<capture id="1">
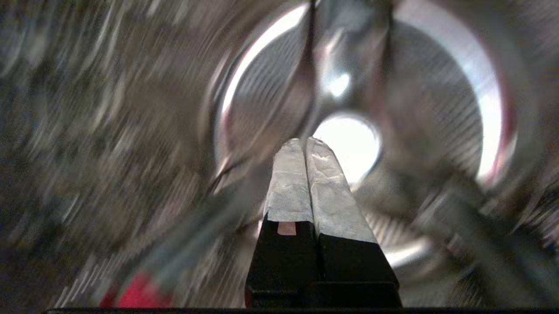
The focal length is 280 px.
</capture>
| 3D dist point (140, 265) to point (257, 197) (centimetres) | 23 |
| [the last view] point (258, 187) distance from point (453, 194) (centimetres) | 35 |
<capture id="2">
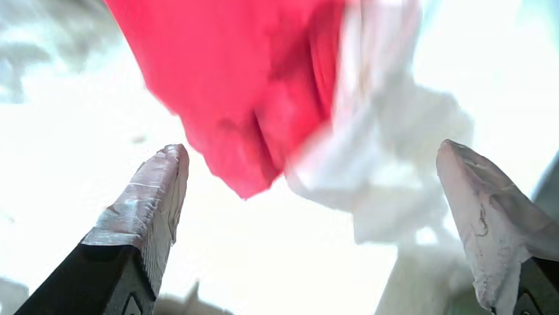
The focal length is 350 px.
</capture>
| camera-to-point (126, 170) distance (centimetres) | 61 |
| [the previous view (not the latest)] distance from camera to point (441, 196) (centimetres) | 50 |
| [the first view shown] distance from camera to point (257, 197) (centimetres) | 55 |
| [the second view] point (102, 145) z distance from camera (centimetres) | 62 |
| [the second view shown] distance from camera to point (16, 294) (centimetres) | 62 |
